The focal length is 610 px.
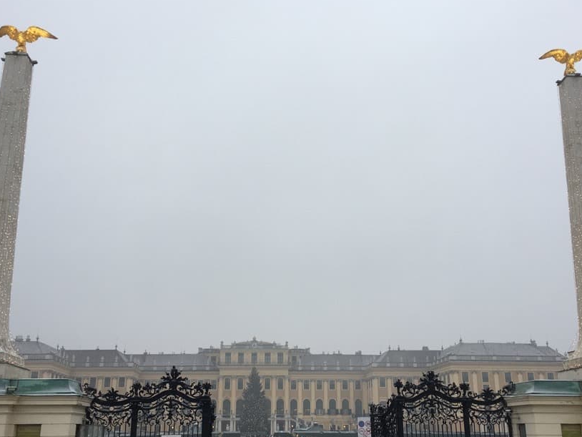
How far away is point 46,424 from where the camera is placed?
15321 millimetres

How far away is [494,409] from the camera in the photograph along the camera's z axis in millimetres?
17604

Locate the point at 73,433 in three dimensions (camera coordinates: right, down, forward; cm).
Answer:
(-543, 538, 1554)

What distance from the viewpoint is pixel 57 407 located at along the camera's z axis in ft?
50.5

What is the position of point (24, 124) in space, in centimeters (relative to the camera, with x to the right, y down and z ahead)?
(-779, -275, 1821)

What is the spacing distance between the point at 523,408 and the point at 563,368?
271 cm

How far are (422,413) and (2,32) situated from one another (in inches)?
669

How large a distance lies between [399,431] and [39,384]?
9.70 metres

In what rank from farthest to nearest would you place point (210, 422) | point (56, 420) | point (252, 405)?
point (252, 405)
point (210, 422)
point (56, 420)

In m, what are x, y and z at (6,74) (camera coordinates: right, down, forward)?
(-8.41, -4.27, 18.38)

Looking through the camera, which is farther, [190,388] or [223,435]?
[223,435]

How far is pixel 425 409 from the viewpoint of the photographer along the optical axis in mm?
17614

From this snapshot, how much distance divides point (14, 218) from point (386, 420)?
12647 mm

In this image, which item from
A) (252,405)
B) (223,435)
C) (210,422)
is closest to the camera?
(210,422)

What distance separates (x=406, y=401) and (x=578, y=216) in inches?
293

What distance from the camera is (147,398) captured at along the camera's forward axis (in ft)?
56.8

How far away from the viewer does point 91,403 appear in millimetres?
16874

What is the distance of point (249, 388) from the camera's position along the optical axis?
77917 millimetres

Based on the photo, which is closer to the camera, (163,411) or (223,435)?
(163,411)

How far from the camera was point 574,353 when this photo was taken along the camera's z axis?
1753 cm

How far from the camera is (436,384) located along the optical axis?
1755 centimetres

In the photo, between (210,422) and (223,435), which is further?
(223,435)

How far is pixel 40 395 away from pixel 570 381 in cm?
1367
